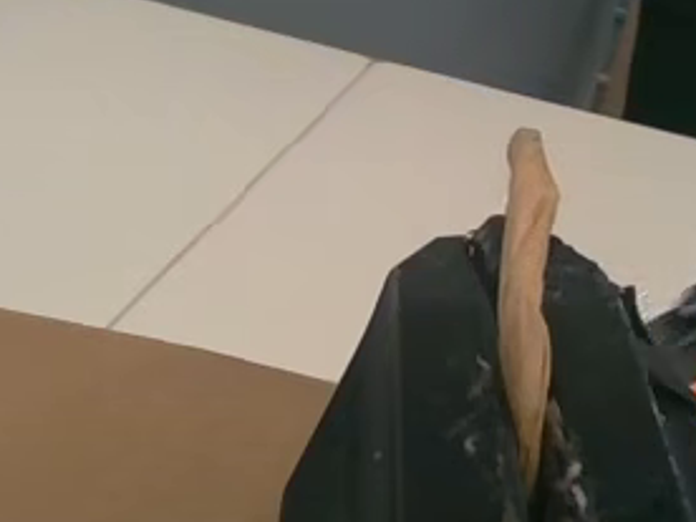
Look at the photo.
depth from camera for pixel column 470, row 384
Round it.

Looking through the camera, pixel column 470, row 384 is about 0.07 m away.

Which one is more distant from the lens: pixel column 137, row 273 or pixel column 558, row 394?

Comparing how far pixel column 137, row 273 and pixel column 558, row 394 are from the camera, the farther is pixel column 137, row 273.

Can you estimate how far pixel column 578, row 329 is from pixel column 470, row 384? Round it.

The estimated distance from pixel column 578, row 329 to pixel column 470, row 384 is 0.01 m.

